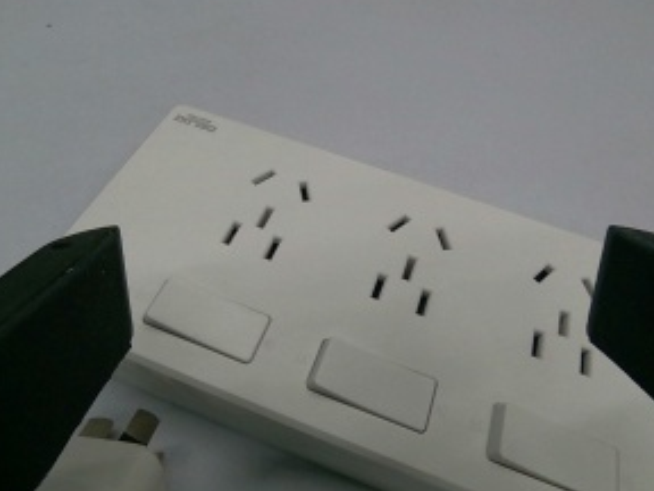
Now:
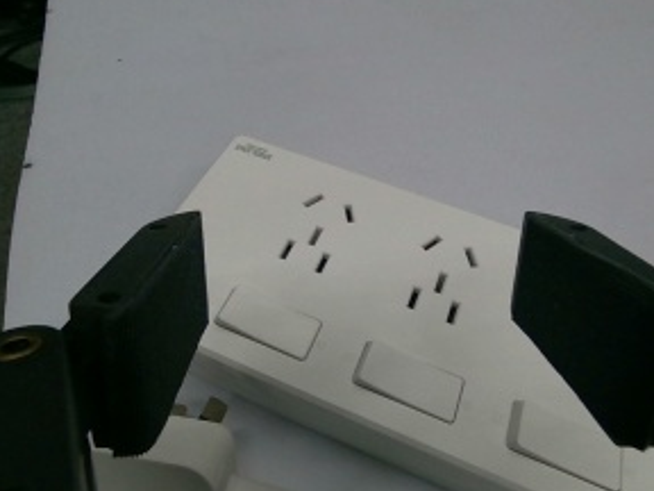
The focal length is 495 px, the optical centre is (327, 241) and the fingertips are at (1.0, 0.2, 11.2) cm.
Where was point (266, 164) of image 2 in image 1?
[210, 137]
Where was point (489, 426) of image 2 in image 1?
[466, 434]
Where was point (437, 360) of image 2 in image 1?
[405, 358]
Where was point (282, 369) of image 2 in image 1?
[223, 374]
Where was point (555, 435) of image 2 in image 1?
[543, 442]
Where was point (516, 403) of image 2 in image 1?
[497, 406]
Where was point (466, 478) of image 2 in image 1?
out of view
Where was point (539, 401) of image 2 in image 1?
[524, 403]
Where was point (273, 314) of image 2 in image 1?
[213, 310]
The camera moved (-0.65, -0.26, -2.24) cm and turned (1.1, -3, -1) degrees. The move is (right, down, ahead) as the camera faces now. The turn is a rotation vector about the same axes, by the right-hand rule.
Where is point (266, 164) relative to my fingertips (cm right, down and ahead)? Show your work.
Same point in image 1: (210, 137)
Lens distortion: small
Without the rotation = (210, 137) rotated by (-1.1, 3, 1) degrees = (239, 146)
Parallax in x = 239 − 266 = -27 px
Pixels from centre = 239 − 327 = -88 px
Depth = (focal length × move right − pixels from centre × move ahead) / parallax = (495 × (-0.65) − (-88) × (-2.24)) / (-27) = (-321.75 − 197.12) / (-27) = -518.87 / (-27) = 19.2 cm
Right of the camera = (x − centre x) × depth / focal length = (266 − 327) × 19.2 / 495 = -2.4 cm
Down from the camera = (y − centre y) × depth / focal length = (164 − 241) × 19.2 / 495 = -3.0 cm
From the fingertips = (right, down, depth) − fingertips = (-2.4, -3.0, 19.2) − (1.0, 0.2, 11.2) = (-3.4, -3.2, 8.0) cm
Would closing now pinch that exact spot? no
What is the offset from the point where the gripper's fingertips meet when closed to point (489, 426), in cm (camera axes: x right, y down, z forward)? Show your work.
Same point in image 1: (466, 434)
Lens distortion: small
Without the rotation = (466, 434) rotated by (-1.1, 3, 1) degrees = (492, 451)
Parallax in y = 451 − 426 = 25 px
Pixels from centre = 451 − 241 = 210 px
Depth = (focal length × move down − pixels from centre × move ahead) / parallax = (495 × (-0.26) − 210 × (-2.24)) / 25 = (-128.7 − (-470.4)) / 25 = 341.7 / 25 = 13.7 cm
Right of the camera = (x − centre x) × depth / focal length = (489 − 327) × 13.7 / 495 = 4.5 cm
Down from the camera = (y − centre y) × depth / focal length = (426 − 241) × 13.7 / 495 = 5.1 cm
From the fingertips = (right, down, depth) − fingertips = (4.5, 5.1, 13.7) − (1.0, 0.2, 11.2) = (3.5, 4.9, 2.5) cm
Would closing now pinch that exact spot? no
